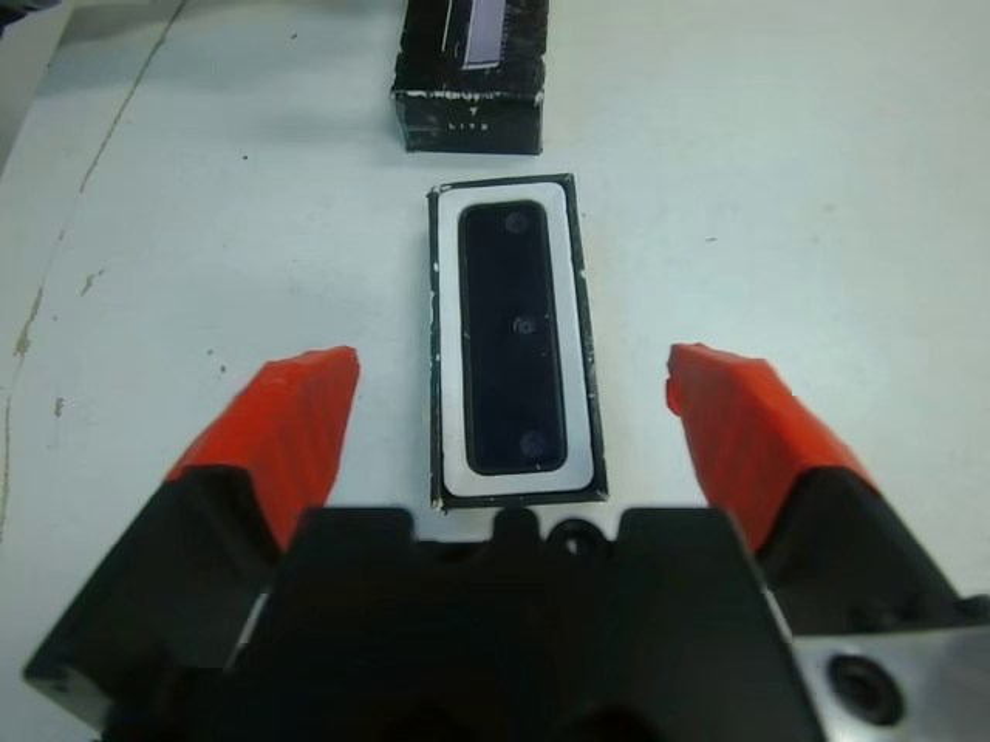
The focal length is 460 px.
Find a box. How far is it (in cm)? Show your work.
Location: (469, 65)
Endpoints: (397, 73), (544, 77)
Size in pixels = √((544 - 397)² + (77 - 73)²) = 147 px
Real size ≈ 5.1 cm
Distance = focal length · real size / size in pixels = 460 · 5.1 / 147 = 16.0 cm
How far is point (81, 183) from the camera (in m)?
0.185
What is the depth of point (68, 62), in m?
0.206
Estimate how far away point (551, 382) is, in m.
0.134
